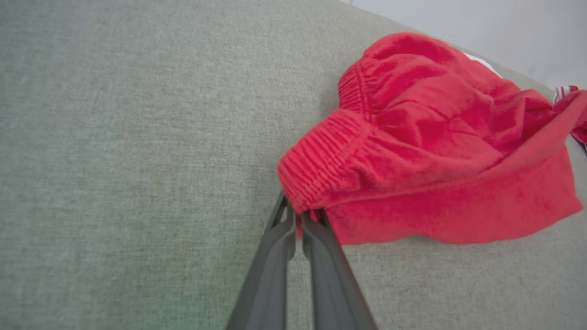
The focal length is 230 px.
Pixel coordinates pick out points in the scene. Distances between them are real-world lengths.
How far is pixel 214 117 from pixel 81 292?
9.6 cm

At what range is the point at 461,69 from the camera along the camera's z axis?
149mm

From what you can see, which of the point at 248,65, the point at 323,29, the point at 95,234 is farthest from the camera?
the point at 323,29

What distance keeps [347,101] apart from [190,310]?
132mm

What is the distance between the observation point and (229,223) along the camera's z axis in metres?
0.108

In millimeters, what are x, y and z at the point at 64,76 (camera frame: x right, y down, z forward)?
(-126, -45, 120)

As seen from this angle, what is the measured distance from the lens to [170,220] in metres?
0.102

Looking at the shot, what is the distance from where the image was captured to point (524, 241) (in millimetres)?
164

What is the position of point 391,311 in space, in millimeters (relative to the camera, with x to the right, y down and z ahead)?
(51, 78, 111)

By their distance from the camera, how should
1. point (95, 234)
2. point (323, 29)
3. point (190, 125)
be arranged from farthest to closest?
1. point (323, 29)
2. point (190, 125)
3. point (95, 234)

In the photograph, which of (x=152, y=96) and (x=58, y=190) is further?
(x=152, y=96)

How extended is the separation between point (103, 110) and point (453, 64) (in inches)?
8.49

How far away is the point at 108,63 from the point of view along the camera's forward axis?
13.2 cm

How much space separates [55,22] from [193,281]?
0.184 meters

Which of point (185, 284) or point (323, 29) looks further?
point (323, 29)

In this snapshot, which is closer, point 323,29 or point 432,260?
point 432,260

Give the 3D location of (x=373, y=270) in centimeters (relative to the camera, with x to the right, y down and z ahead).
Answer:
(4.3, 5.9, 11.7)

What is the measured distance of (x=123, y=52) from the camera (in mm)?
138

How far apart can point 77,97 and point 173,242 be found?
0.095 meters

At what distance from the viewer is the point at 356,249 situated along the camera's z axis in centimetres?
11.8

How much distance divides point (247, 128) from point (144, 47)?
3.49 inches

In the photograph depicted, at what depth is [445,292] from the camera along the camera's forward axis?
125 mm

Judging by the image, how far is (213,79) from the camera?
0.472ft
